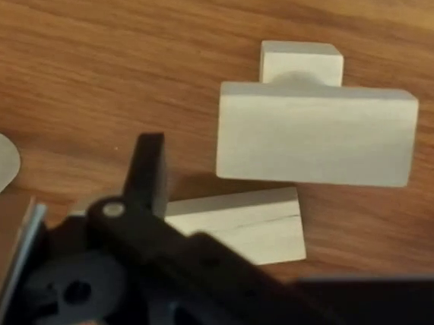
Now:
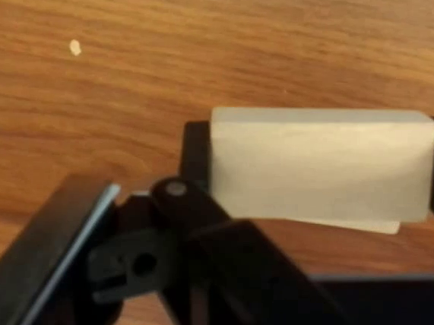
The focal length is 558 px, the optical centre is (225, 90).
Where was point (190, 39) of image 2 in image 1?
out of view
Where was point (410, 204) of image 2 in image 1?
moved
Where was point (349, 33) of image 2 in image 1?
out of view
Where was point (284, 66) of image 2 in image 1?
out of view
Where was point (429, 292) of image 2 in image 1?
on the gripper
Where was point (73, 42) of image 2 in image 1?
out of view
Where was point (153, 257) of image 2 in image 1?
on the gripper
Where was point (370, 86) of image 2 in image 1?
out of view
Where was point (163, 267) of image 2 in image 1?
on the gripper
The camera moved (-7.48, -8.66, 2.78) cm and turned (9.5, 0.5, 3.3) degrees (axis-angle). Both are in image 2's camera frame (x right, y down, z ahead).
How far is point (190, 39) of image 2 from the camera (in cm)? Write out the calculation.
In image 1: out of view, so can't triangulate
Depth by eye ~ 21.3 cm
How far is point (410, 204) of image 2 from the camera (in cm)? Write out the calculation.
In image 1: it moved, so can't triangulate
Depth by eye ~ 16.4 cm
